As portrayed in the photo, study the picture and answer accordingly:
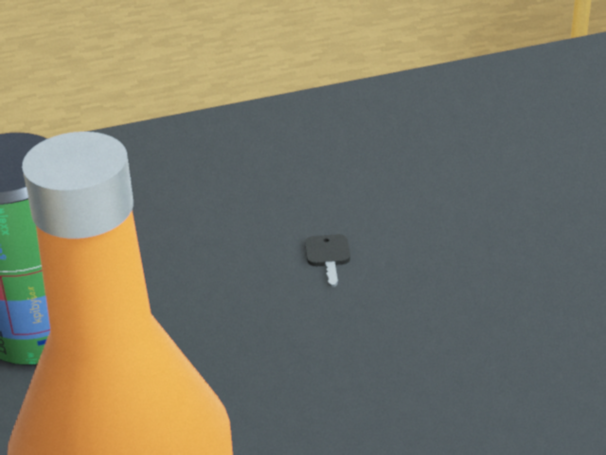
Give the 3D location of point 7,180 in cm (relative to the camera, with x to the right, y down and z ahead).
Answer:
(-15.6, -2.5, 68.5)

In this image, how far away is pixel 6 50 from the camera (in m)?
2.840

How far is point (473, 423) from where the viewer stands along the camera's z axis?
703 mm

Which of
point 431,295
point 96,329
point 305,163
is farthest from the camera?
point 305,163

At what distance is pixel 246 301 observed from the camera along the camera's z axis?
31.08 inches

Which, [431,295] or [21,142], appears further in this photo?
[431,295]

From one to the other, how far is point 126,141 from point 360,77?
1807 millimetres

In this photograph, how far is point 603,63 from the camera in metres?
1.005

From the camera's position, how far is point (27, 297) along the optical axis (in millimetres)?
714

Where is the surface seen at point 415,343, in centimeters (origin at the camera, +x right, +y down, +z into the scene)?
(6.5, 6.7, 75.5)

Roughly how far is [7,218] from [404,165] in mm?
317

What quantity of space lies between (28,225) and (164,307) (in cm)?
12.7

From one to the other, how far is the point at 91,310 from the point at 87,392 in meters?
0.030

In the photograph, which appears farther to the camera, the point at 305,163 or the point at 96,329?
the point at 305,163

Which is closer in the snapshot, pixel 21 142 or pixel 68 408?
pixel 68 408

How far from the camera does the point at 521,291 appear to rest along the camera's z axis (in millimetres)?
790

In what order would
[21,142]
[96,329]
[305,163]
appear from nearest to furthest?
[96,329] < [21,142] < [305,163]

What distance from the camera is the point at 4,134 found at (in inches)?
28.38

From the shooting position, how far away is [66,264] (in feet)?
1.252

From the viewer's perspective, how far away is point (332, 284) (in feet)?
2.612

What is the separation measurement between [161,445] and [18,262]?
308mm

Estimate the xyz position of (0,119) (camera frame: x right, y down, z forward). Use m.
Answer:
(-0.607, -0.216, 2.614)

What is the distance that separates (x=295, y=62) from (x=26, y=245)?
210.7 cm
